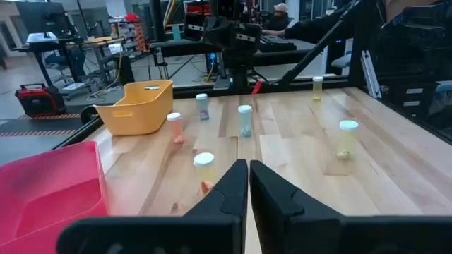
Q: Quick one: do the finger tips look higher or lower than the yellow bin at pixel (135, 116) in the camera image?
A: In the camera image, the finger tips appear lower than the yellow bin at pixel (135, 116).
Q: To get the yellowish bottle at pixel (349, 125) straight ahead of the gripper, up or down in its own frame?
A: Move down.
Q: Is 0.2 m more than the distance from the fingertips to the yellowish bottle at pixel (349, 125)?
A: No.
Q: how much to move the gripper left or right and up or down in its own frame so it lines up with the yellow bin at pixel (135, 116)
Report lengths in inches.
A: It's 7.9 in left and 3.2 in down.
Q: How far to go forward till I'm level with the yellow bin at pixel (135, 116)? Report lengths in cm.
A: Approximately 35.4 cm.
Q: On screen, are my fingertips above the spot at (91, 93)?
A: No.
